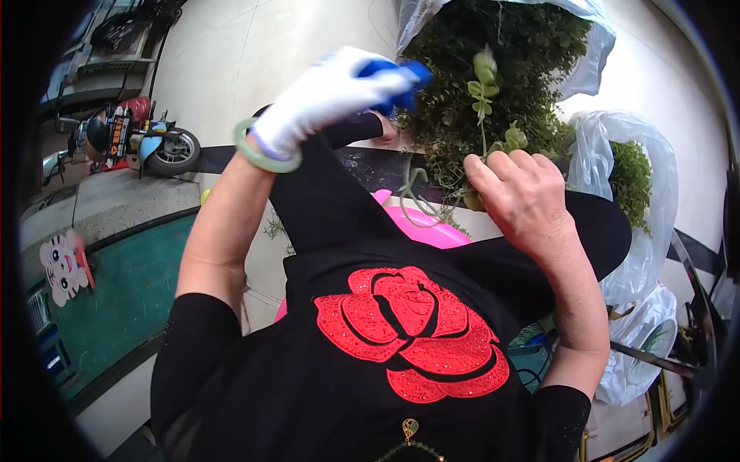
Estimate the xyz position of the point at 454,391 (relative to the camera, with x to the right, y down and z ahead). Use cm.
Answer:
(6.2, 14.2, 16.0)

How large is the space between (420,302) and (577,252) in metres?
0.175

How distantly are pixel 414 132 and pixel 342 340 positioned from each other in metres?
0.615

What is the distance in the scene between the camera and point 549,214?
0.567ft

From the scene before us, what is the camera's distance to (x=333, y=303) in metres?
0.205

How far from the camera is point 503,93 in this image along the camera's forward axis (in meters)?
0.456

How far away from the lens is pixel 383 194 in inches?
29.81

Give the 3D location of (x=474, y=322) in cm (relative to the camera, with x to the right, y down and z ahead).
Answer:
(10.0, 10.5, 22.8)

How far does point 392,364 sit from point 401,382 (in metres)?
0.018

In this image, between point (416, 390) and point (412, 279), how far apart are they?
5.31 inches

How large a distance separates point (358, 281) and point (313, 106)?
19.6cm

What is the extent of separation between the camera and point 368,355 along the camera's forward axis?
16.5cm

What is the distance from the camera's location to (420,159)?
724mm

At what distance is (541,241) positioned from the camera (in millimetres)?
186

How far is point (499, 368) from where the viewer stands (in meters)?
0.170

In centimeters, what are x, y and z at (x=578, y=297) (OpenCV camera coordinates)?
(21.6, 7.9, 18.6)

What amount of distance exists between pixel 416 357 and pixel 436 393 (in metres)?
0.040

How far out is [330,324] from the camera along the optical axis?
7.07 inches
